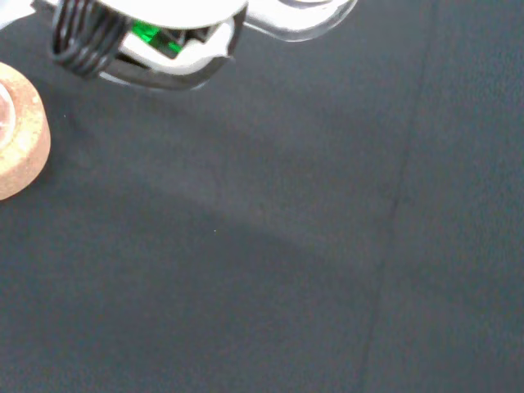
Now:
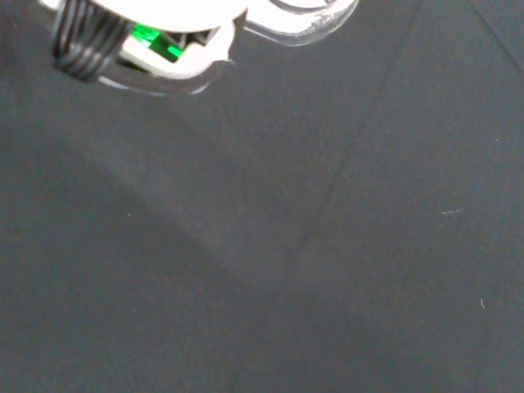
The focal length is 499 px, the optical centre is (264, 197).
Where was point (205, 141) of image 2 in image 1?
[265, 144]
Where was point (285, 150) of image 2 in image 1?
[346, 128]
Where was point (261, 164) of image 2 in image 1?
[326, 149]
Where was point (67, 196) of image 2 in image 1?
[157, 230]
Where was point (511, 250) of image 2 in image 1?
out of view
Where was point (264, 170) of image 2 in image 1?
[331, 153]
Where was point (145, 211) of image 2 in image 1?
[228, 224]
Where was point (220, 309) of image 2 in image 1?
[328, 295]
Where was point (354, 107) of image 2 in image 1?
[407, 64]
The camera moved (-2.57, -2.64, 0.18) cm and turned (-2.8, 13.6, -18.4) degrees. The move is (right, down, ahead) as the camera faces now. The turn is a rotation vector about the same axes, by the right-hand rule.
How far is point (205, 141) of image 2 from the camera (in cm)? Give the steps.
In image 1: (265, 144)
Lens distortion: small
Without the rotation = (265, 144) rotated by (2.8, -13.6, 18.4) degrees = (168, 102)
Shift in y = 102 - 141 = -39 px
Pixels from centre = 102 - 197 = -95 px
Depth = (focal length · move down - pixels from centre · move ahead) / shift = (499 · (-2.64) - (-95) · 0.18) / (-39) = (-1317.36 - (-17.1)) / (-39) = -1300.26 / (-39) = 33.3 cm
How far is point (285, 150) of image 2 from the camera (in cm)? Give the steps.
In image 1: (346, 128)
Lens distortion: small
Without the rotation = (346, 128) rotated by (2.8, -13.6, 18.4) degrees = (250, 115)
Shift in x = 250 - 285 = -35 px
Pixels from centre = 250 - 264 = -14 px
Depth = (focal length · move right - pixels from centre · move ahead) / shift = (499 · (-2.57) - (-14) · 0.18) / (-35) = (-1282.43 - (-2.52)) / (-35) = -1279.91 / (-35) = 36.6 cm
